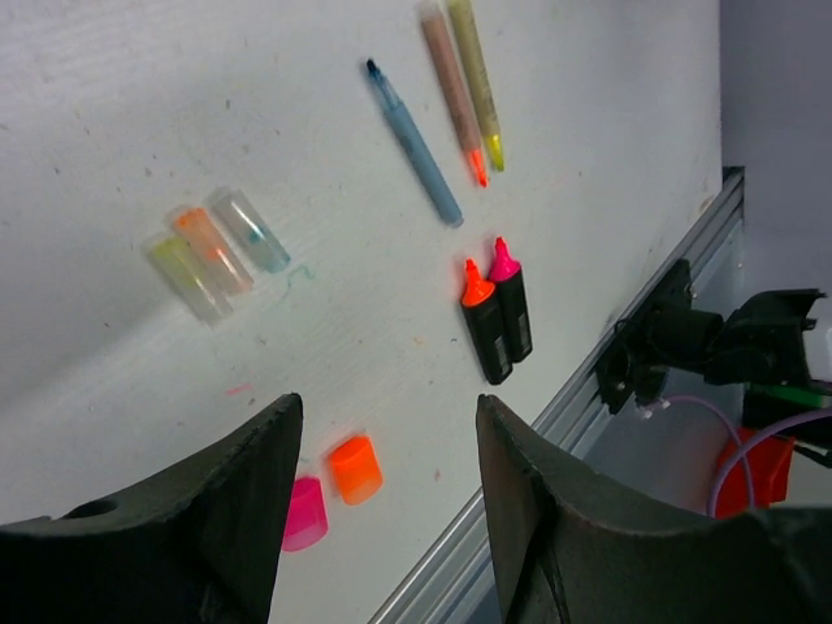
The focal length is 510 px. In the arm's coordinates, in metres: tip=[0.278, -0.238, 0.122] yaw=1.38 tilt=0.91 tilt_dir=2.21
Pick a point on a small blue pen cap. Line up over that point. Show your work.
Small blue pen cap: at (232, 207)
Spot straight below the gripper: (238, 326)
Offset right in the picture: about 0.000 m
Offset up in the picture: about 0.053 m
Picture right, in the arm's axes = (cos(yaw), sin(yaw)) = (cos(1.38), sin(1.38)) = (0.190, 0.982)
Picture up, in the arm's axes = (-sin(yaw), cos(yaw)) = (-0.982, 0.190)
Move = offset right * picture right + offset up * picture up = 0.000 * (0.190, 0.982) + 0.053 * (-0.982, 0.190) = (-0.052, 0.010) m
New position = tip + move = (0.278, -0.238) + (-0.052, 0.010) = (0.226, -0.228) m
Length of the move = sqrt((-0.052)^2 + 0.010^2) = 0.053 m
Already lined up (within 0.02 m)? 0.053 >= 0.02, so no
